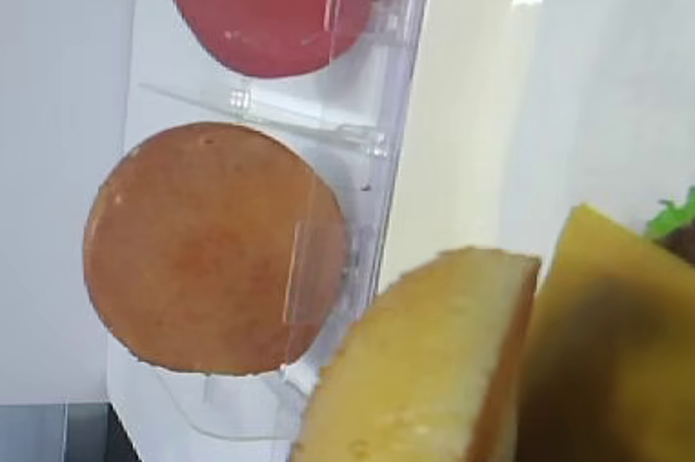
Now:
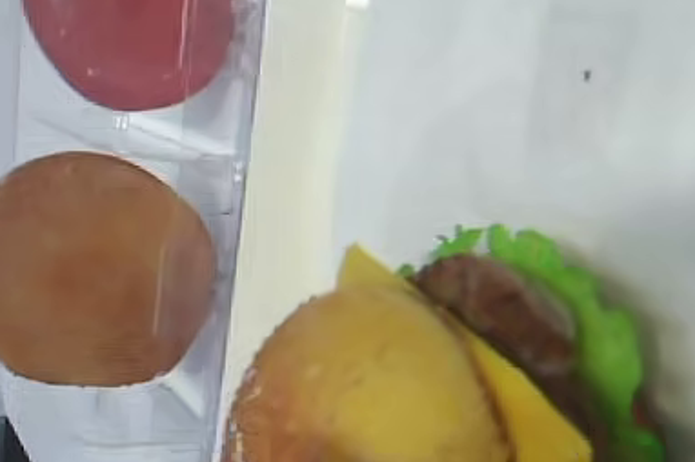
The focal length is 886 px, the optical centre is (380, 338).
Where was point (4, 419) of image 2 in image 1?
[108, 405]
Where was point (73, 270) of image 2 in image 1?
[204, 248]
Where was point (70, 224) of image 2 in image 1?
[202, 199]
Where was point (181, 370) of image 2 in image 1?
[306, 359]
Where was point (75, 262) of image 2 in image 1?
[206, 240]
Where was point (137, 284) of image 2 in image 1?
[268, 265]
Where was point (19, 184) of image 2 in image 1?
[150, 156]
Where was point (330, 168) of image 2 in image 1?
[498, 134]
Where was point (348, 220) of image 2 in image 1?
[520, 193]
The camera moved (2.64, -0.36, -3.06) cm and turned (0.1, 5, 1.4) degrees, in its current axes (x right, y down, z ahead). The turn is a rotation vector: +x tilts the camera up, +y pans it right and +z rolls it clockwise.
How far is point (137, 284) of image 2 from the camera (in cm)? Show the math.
In image 1: (268, 265)
Lens distortion: small
Corrected for the turn = (268, 265) rotated by (-0.1, -5, -1.4) degrees = (187, 269)
Disparity in x = 187 - 137 = 50 px
Pixels from centre = 187 - 380 = -193 px
Depth = (focal length * move right - pixels from centre * move ahead) / disparity = (886 * 2.64 - (-193) * (-3.06)) / 50 = (2339.04 - 590.58) / 50 = 1748.46 / 50 = 35.0 cm
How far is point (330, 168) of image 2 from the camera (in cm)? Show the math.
In image 1: (498, 134)
Lens distortion: small
Corrected for the turn = (498, 134) rotated by (-0.1, -5, -1.4) degrees = (415, 135)
Disparity in x = 415 - 330 = 85 px
Pixels from centre = 415 - 380 = 35 px
Depth = (focal length * move right - pixels from centre * move ahead) / disparity = (886 * 2.64 - 35 * (-3.06)) / 85 = (2339.04 - (-107.1)) / 85 = 2446.14 / 85 = 28.8 cm
